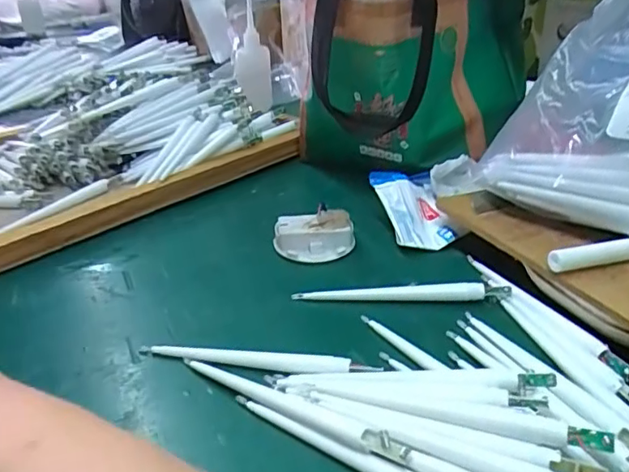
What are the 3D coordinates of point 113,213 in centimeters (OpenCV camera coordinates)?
(-16.9, -1.9, 47.0)

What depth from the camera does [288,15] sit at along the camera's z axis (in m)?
0.82

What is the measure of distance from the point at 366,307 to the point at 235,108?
33.4cm

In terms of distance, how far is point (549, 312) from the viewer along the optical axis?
1.157ft

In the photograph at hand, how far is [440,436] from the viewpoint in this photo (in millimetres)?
255

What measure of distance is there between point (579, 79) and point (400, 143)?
174 mm

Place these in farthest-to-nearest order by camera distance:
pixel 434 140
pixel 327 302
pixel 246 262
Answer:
1. pixel 434 140
2. pixel 246 262
3. pixel 327 302

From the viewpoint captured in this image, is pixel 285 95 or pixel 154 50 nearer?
pixel 285 95

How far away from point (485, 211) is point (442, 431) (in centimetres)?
20.9

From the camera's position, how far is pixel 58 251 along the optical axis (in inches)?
17.60

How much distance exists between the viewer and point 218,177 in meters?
0.55

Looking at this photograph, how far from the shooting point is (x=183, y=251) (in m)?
0.45

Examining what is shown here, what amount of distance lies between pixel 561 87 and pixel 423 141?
157 mm

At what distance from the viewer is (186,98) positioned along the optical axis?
614 millimetres

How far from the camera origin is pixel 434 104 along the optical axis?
1.657ft

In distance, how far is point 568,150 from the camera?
36.3cm

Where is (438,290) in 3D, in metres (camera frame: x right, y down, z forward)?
(0.082, 0.036, 0.373)

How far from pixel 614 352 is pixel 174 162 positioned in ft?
1.39

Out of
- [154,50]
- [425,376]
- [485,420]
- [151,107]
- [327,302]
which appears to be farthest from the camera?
[154,50]

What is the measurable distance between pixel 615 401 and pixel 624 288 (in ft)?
0.23

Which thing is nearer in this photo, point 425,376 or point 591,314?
point 425,376

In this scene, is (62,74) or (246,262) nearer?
(246,262)

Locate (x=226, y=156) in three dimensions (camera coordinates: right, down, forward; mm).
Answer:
(-88, -80, 562)
